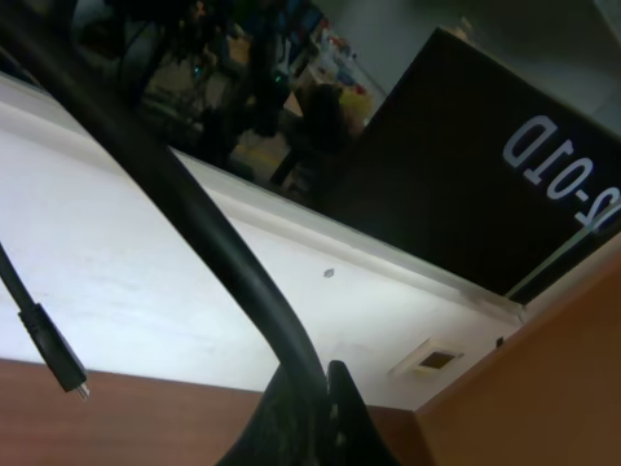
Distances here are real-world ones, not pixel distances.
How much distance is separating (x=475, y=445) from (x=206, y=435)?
625 mm

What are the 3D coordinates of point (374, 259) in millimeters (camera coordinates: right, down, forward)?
(106, 44, 692)

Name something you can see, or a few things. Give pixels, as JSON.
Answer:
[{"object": "small plug", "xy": [70, 373]}]

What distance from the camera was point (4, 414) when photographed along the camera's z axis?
55.6 centimetres

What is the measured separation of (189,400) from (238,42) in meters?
0.58

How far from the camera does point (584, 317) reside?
0.85 meters

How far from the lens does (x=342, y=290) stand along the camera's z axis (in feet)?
2.29

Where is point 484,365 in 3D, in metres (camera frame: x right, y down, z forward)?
(0.419, 0.319, 0.996)

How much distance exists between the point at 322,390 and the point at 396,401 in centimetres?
105.8

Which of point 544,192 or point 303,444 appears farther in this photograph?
point 544,192

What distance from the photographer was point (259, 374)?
0.80 metres

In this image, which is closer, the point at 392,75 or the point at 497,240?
the point at 392,75

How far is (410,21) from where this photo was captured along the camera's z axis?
0.53 meters

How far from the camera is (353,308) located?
74.0cm

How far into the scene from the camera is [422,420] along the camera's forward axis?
1.09m

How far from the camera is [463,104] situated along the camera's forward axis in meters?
0.61

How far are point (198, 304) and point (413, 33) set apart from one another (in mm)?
483

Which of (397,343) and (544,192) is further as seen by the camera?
(397,343)
